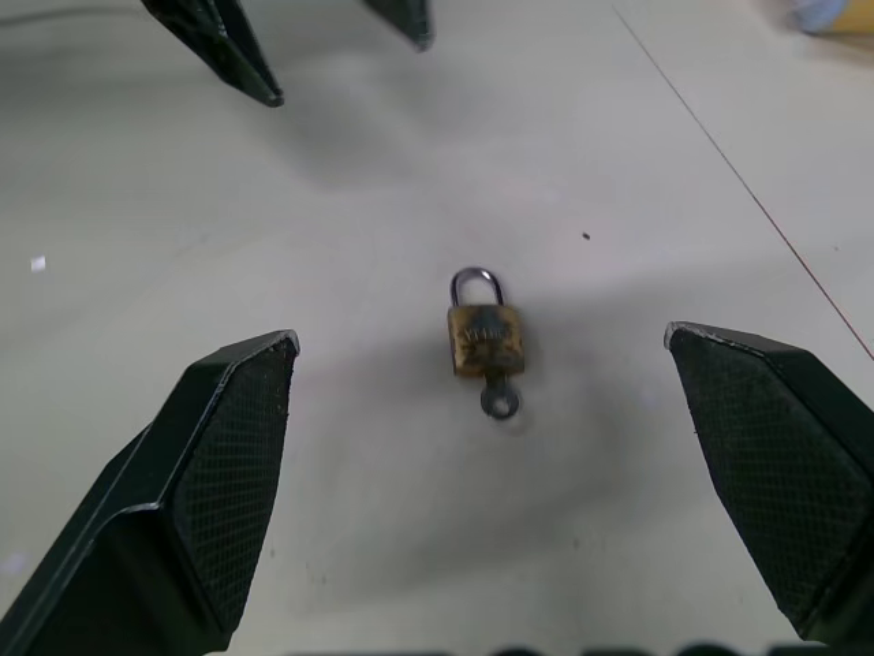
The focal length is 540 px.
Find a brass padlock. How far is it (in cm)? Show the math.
Pixel: (484, 331)
Edges: (451, 347), (520, 339)
Apparent size = sqrt((520 - 451)^2 + (347 - 339)^2) = 69 px
Actual size ≈ 2.3 cm
Depth = focal length * actual size / apparent size = 540 * 2.3 / 69 = 18.0 cm
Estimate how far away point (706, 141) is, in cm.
26.6
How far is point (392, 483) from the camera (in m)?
0.157
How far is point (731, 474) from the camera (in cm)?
8.2
